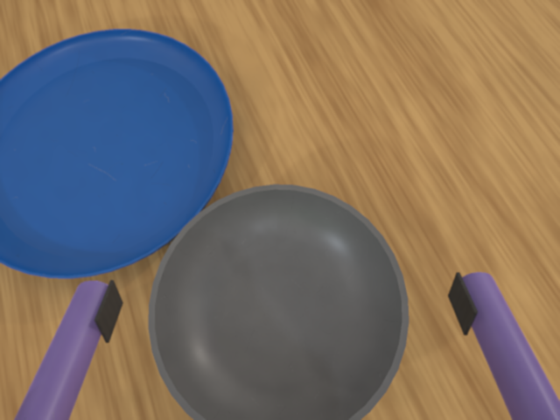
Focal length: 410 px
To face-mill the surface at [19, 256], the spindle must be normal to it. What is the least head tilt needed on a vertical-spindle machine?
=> 33 degrees
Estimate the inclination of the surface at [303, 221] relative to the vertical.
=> 45 degrees
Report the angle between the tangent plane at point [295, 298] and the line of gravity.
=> 90 degrees
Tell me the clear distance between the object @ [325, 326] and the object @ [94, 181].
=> 1.1cm
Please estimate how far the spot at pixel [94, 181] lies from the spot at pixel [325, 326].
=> 16.1cm
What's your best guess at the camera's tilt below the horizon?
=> 68 degrees
